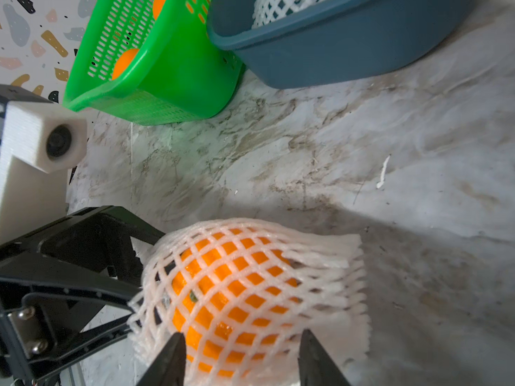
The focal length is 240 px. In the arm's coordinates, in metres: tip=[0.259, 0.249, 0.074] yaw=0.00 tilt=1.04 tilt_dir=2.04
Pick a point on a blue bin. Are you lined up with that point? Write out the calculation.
Blue bin: pixel (343, 40)
Going straight down, the gripper lands at: (256, 342)
Gap right in the image ~ 0.057 m
Gap up in the image ~ 0.140 m
Image right, in the arm's axes = (cos(yaw), sin(yaw)) = (cos(0.00), sin(0.00)) = (1.000, 0.000)
Image up, in the arm's axes = (-sin(yaw), cos(yaw)) = (0.000, 1.000)
Move = gap right * image right + gap up * image up = 0.057 * (1.000, 0.000) + 0.140 * (0.000, 1.000) = (0.057, 0.140) m
Target = tip + move = (0.259, 0.249) + (0.057, 0.140) = (0.316, 0.389) m
Distance to move = sqrt(0.057**2 + 0.140**2) = 0.151 m
Lined up (within 0.02 m)? 0.151 >= 0.02, so no
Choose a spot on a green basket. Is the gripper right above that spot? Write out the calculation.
Green basket: pixel (177, 82)
Going straight down, the gripper lands at: (256, 342)
Gap right in the image ~ -0.064 m
Gap up in the image ~ 0.177 m
Image right, in the arm's axes = (cos(yaw), sin(yaw)) = (cos(0.00), sin(0.00)) = (1.000, 0.000)
Image up, in the arm's axes = (-sin(yaw), cos(yaw)) = (0.000, 1.000)
Move = gap right * image right + gap up * image up = -0.064 * (1.000, 0.000) + 0.177 * (0.000, 1.000) = (-0.064, 0.177) m
Target = tip + move = (0.259, 0.249) + (-0.064, 0.177) = (0.195, 0.426) m
Distance to move = sqrt((-0.064)**2 + 0.177**2) = 0.188 m
Lined up (within 0.02 m)? 0.188 >= 0.02, so no
